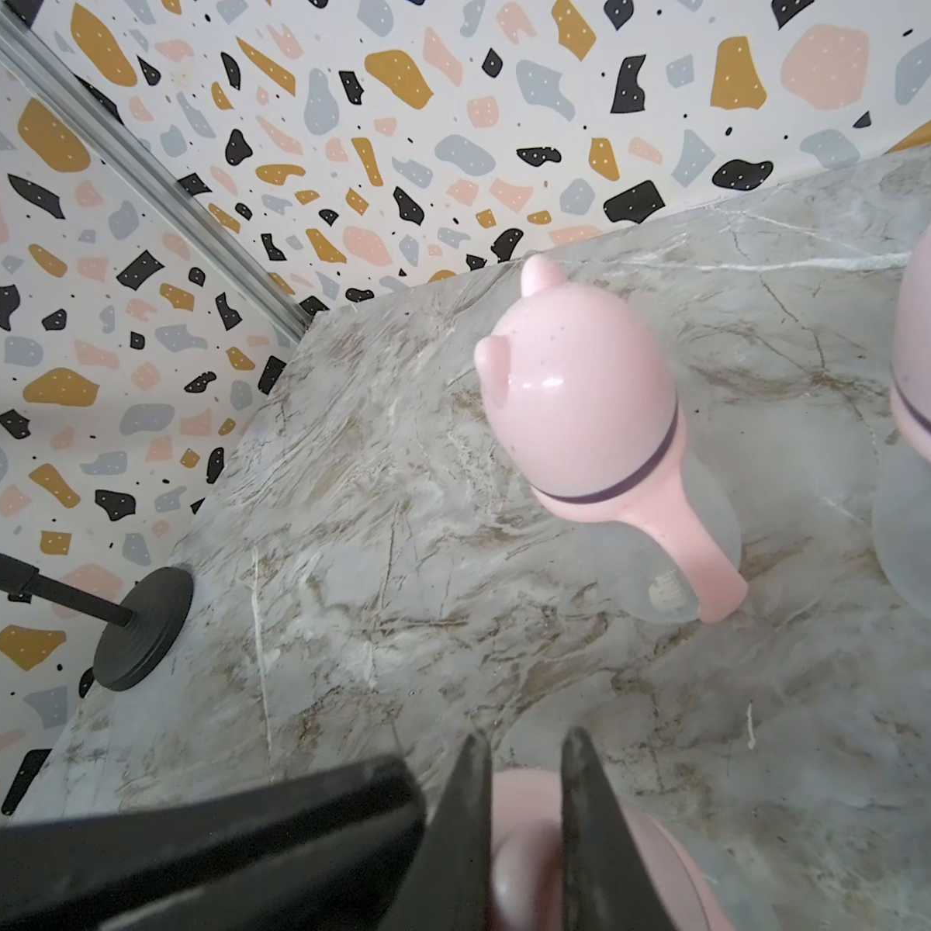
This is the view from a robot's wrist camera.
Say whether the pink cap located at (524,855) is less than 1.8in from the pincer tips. Yes
